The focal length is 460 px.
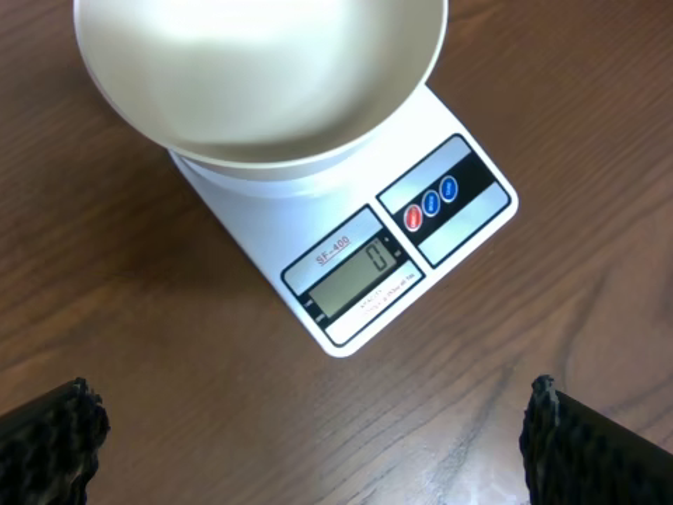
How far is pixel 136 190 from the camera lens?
11.18 inches

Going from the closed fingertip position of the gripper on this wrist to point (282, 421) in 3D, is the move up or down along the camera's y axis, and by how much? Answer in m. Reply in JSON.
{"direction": "down", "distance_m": 0.064}

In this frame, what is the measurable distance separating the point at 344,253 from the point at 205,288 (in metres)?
0.088

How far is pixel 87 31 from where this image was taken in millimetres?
197

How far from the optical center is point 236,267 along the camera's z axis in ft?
0.914

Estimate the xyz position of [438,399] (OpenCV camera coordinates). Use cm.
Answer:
(6.0, 8.7, 27.1)

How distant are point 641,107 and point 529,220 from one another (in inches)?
4.67

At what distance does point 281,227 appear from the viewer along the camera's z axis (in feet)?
0.863

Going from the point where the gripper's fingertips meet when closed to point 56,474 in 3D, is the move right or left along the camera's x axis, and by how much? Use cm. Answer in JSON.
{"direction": "left", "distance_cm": 4.7}

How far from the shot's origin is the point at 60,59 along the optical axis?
0.299m

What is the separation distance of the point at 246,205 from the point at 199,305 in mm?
67

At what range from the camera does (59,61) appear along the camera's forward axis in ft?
0.979

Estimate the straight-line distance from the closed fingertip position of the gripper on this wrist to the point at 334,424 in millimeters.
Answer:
181

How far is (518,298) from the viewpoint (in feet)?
0.939

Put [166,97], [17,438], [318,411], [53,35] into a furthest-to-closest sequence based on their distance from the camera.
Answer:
[53,35] > [318,411] > [166,97] > [17,438]

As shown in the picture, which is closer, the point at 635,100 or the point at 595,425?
the point at 595,425

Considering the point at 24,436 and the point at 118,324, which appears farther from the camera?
the point at 118,324

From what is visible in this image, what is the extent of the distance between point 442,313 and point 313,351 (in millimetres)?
82

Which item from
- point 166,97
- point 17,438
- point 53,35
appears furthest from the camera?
point 53,35

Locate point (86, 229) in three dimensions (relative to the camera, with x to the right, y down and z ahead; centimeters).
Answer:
(-15.7, -1.4, 27.7)

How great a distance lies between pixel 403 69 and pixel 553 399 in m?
0.182

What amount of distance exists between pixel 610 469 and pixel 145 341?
0.818 feet

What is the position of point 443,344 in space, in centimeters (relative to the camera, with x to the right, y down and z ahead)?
(6.4, 5.5, 27.7)

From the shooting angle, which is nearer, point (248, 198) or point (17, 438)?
point (17, 438)

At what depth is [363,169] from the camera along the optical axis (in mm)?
272

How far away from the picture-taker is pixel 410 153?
0.277m

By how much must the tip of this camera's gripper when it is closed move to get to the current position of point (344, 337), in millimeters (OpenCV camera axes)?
(9, 14, 164)
